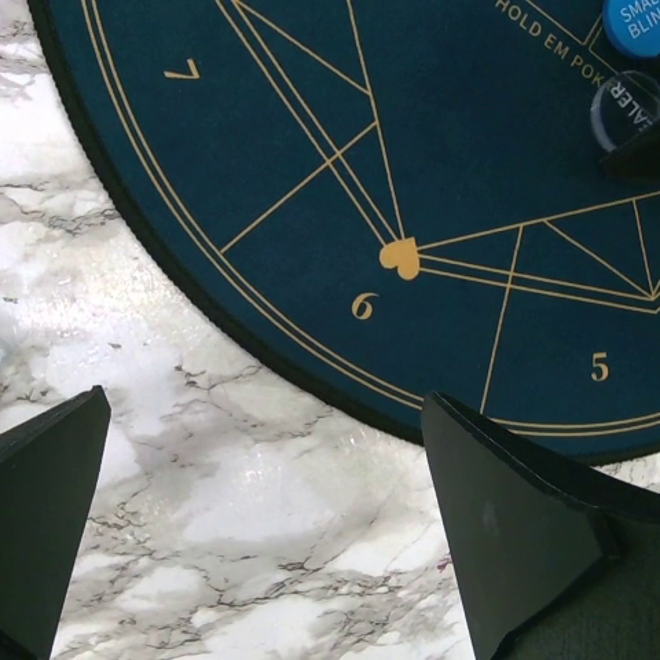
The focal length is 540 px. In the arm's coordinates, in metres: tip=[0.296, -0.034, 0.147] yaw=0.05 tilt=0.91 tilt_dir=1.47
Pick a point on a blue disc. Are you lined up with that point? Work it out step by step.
Blue disc: at (642, 28)
Going straight down, the gripper lands at: (228, 379)
Offset right in the image ≈ 0.235 m
Offset up in the image ≈ 0.198 m
Image right, in the arm's axes = (cos(yaw), sin(yaw)) = (cos(0.05), sin(0.05)) = (0.999, 0.050)
Image up, in the arm's axes = (-sin(yaw), cos(yaw)) = (-0.050, 0.999)
Move = offset right × image right + offset up × image up = 0.235 × (0.999, 0.050) + 0.198 × (-0.050, 0.999) = (0.225, 0.210) m
Target = tip + move = (0.296, -0.034) + (0.225, 0.210) = (0.521, 0.176) m
Length of the move = √(0.225² + 0.210²) = 0.308 m
Lined up (within 0.02 m)? 0.308 ≥ 0.02, so no
